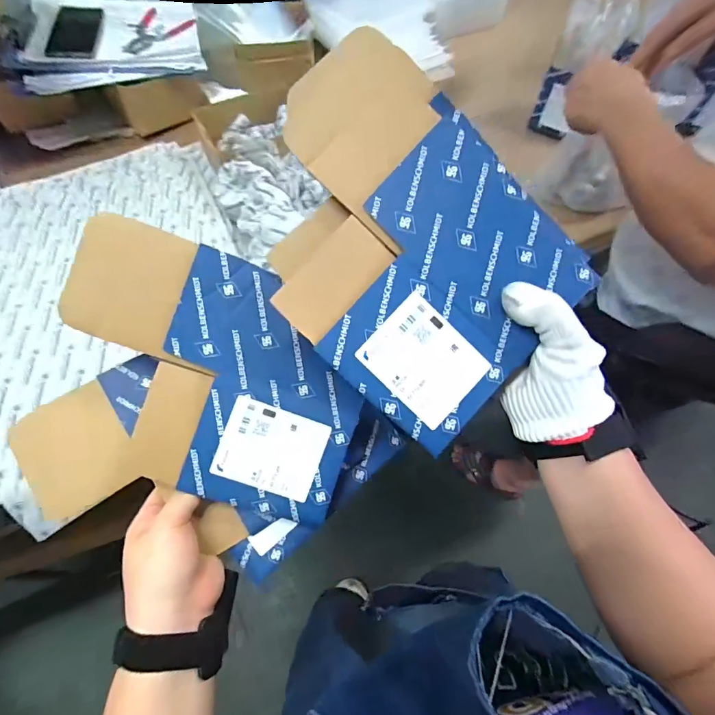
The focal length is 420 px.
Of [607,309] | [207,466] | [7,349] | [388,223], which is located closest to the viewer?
[388,223]

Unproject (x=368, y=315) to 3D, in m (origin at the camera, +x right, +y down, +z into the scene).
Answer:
(0.008, -0.028, 0.277)

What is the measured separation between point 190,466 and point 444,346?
8.03 inches

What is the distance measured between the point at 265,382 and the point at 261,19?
2.772 feet

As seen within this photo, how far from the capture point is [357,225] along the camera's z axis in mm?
284

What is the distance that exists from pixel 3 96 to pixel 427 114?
882 millimetres

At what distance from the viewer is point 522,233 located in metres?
0.28

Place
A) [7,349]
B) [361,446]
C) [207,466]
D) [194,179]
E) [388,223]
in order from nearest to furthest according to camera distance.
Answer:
1. [388,223]
2. [207,466]
3. [361,446]
4. [7,349]
5. [194,179]

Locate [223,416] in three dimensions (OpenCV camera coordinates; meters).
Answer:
(-0.099, 0.044, 0.308)

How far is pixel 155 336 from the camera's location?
301mm

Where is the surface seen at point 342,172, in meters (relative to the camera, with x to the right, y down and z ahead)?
(-0.011, -0.128, 0.288)

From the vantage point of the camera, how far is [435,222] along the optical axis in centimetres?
28.1

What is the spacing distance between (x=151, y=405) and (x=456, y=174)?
10.90 inches

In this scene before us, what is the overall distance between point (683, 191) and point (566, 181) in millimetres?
361

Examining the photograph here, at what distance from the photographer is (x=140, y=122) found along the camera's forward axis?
32.47 inches

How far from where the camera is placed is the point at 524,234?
0.28 meters

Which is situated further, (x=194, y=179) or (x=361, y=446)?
(x=194, y=179)

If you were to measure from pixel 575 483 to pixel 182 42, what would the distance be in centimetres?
98.9

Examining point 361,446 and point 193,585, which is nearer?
point 193,585

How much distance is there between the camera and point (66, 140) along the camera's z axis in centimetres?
81.6

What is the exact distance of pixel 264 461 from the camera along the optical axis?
0.31 m

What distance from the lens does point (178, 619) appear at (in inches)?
10.50

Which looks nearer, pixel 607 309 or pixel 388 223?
pixel 388 223
